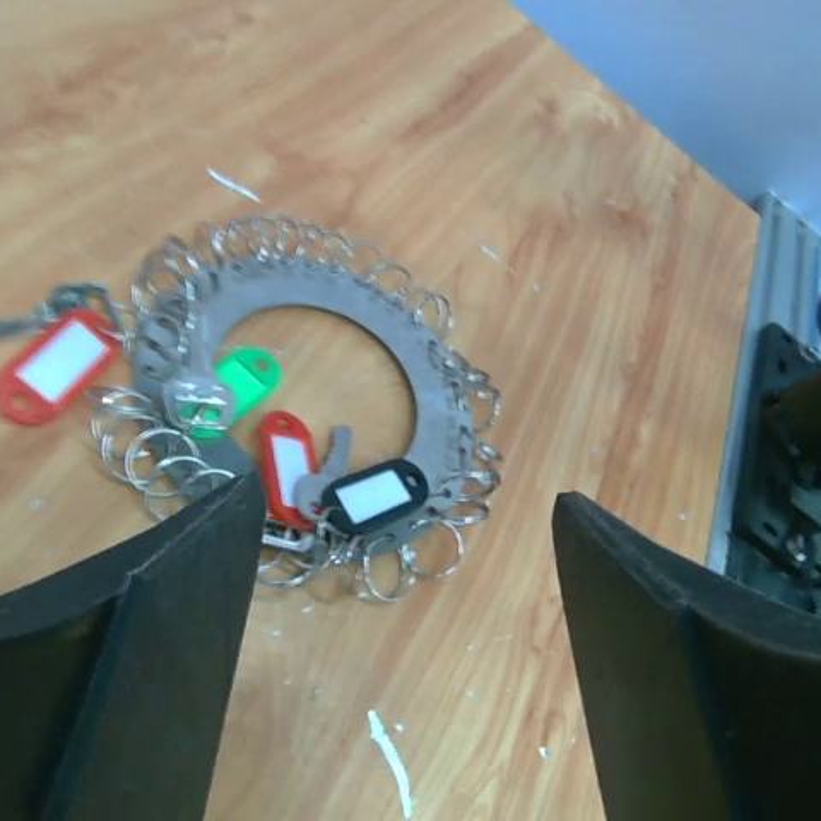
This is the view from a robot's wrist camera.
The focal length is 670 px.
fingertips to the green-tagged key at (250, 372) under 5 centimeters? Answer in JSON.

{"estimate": false}

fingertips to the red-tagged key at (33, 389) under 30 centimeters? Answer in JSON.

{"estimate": true}

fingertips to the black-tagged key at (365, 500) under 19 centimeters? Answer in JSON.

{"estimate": true}

